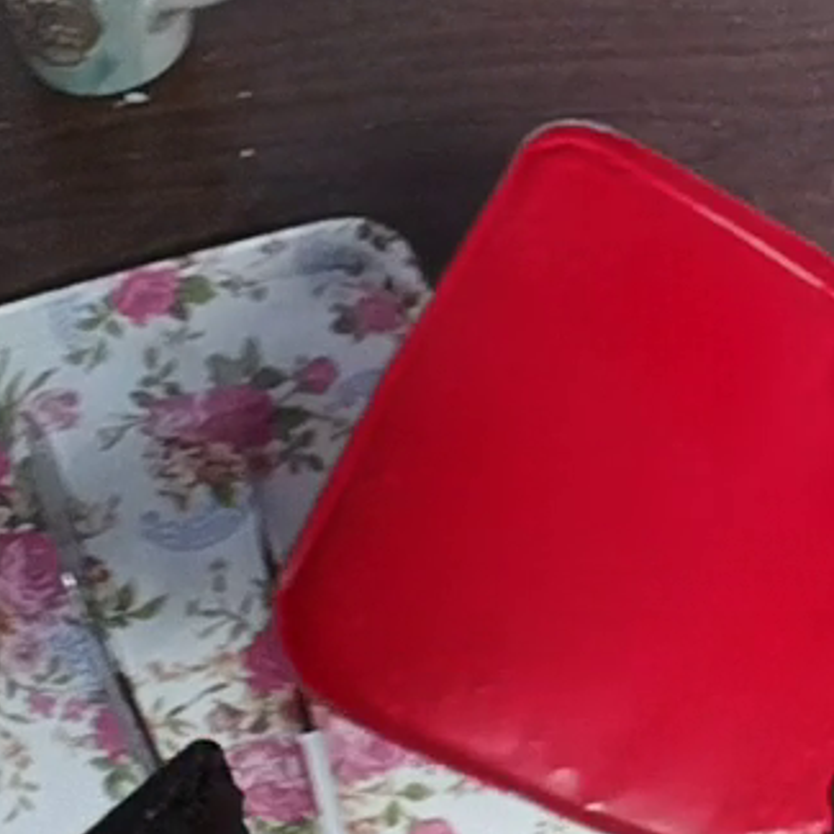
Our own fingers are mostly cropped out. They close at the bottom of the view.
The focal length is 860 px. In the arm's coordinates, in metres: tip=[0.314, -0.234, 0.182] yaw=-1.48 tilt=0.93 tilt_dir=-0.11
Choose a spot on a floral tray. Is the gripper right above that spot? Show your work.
Floral tray: at (204, 381)
Going straight down, the gripper lands at: (386, 766)
Offset right in the image ≈ -0.069 m
Offset up in the image ≈ 0.117 m
Image right, in the arm's axes = (cos(yaw), sin(yaw)) = (cos(-1.48), sin(-1.48)) = (0.091, -0.996)
Image up, in the arm's axes = (-sin(yaw), cos(yaw)) = (0.996, 0.091)
Move = offset right × image right + offset up × image up = -0.069 × (0.091, -0.996) + 0.117 × (0.996, 0.091) = (0.110, 0.079) m
Goal = tip + move = (0.314, -0.234) + (0.110, 0.079) = (0.424, -0.155) m
Distance to move = √(0.110² + 0.079²) = 0.135 m
Lined up (within 0.02 m)? 0.135 ≥ 0.02, so no
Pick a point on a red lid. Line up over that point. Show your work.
Red lid: at (637, 555)
Going straight down, the gripper lands at: (386, 766)
Offset right in the image ≈ 0.055 m
Offset up in the image ≈ 0.056 m
Image right, in the arm's axes = (cos(yaw), sin(yaw)) = (cos(-1.48), sin(-1.48)) = (0.091, -0.996)
Image up, in the arm's axes = (-sin(yaw), cos(yaw)) = (0.996, 0.091)
Move = offset right × image right + offset up × image up = 0.055 × (0.091, -0.996) + 0.056 × (0.996, 0.091) = (0.061, -0.050) m
Goal = tip + move = (0.314, -0.234) + (0.061, -0.050) = (0.375, -0.284) m
Distance to move = √(0.061² + (-0.050)²) = 0.079 m
Lined up to begin with (within 0.02 m)? 0.079 ≥ 0.02, so no
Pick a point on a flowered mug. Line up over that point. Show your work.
Flowered mug: at (111, 21)
Going straight down, the gripper lands at: (386, 766)
Offset right in the image ≈ -0.127 m
Offset up in the image ≈ 0.229 m
Image right, in the arm's axes = (cos(yaw), sin(yaw)) = (cos(-1.48), sin(-1.48)) = (0.091, -0.996)
Image up, in the arm's axes = (-sin(yaw), cos(yaw)) = (0.996, 0.091)
Move = offset right × image right + offset up × image up = -0.127 × (0.091, -0.996) + 0.229 × (0.996, 0.091) = (0.217, 0.147) m
Goal = tip + move = (0.314, -0.234) + (0.217, 0.147) = (0.531, -0.087) m
Distance to move = √(0.217² + 0.147²) = 0.262 m
Lined up to begin with (within 0.02 m)? 0.262 ≥ 0.02, so no
